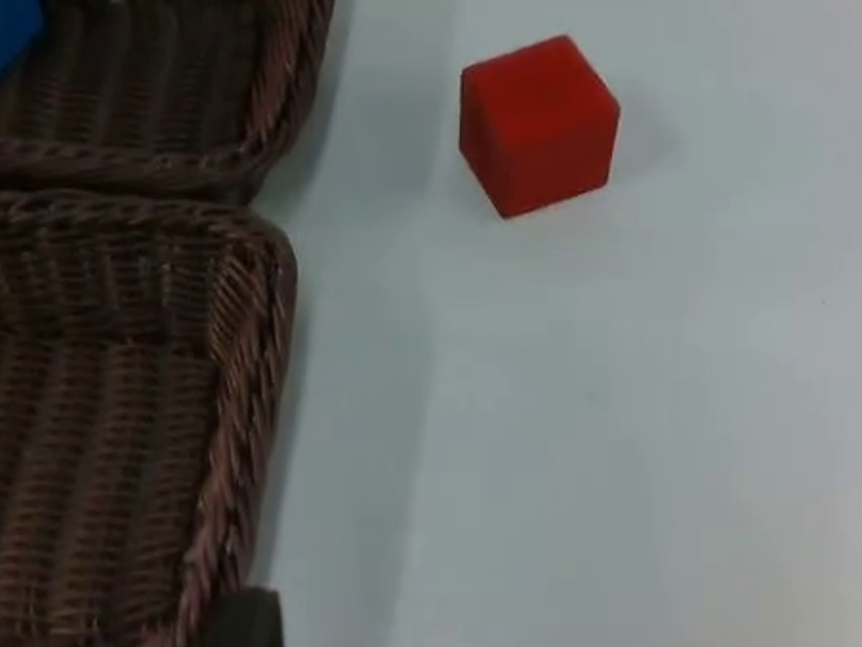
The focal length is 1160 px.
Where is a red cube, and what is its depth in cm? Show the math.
Position in the image: (538, 113)
Endpoints: (462, 150), (614, 100)
Size in pixels = √((614 - 462)² + (150 - 100)²) = 160 px
True size ≈ 6.9 cm
Depth = focal length · true size / size in pixels = 1160 · 6.9 / 160 = 50.0 cm
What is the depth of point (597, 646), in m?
0.395
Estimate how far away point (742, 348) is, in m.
0.454
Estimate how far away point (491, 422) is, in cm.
44.6
